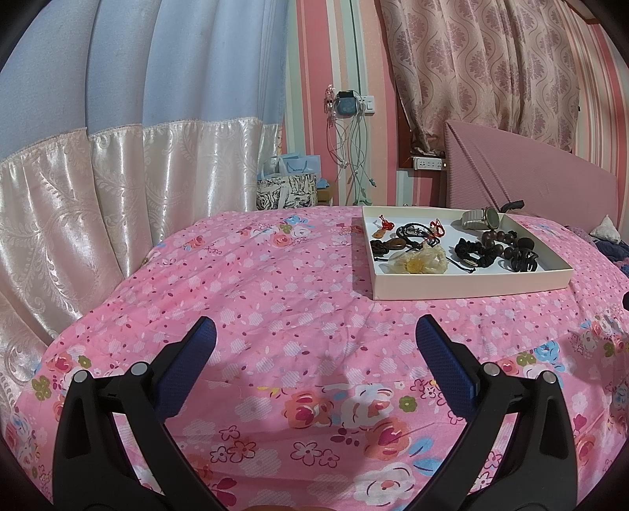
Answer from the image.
Q1. What's the range from the camera to the spot at pixel (207, 122), in inches? Leave out the unit.
A1. 19.9

Q2. What's the range from the camera to the spot at pixel (403, 82), in inches? Leave out the unit.
A2. 33.2

Q3. What's the range from the camera to the spot at pixel (407, 266), in inches? Leave out the unit.
A3. 10.9

Q4. What's the range from the camera to the spot at pixel (480, 328), in inches? Leave out the unit.
A4. 7.8

Q5. What's the range from the camera to the spot at pixel (181, 433), in inches? Leave out the unit.
A5. 4.6

